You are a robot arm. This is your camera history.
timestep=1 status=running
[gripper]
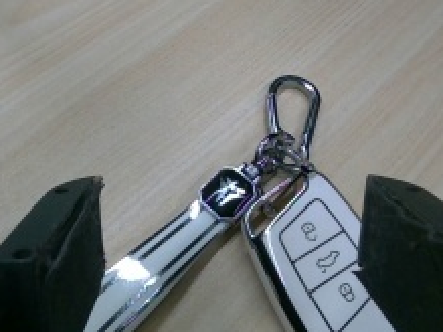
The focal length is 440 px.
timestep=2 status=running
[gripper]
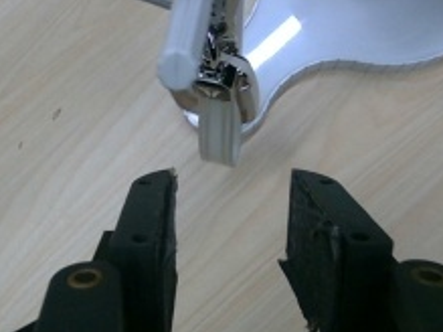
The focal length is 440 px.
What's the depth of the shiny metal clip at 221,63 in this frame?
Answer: 0.163 m
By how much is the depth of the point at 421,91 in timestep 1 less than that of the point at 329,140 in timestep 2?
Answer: 0.097 m
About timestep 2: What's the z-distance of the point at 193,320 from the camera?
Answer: 0.283 m
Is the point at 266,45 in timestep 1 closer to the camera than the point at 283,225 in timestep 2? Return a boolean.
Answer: true
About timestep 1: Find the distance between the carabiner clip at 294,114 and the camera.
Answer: 0.184 m
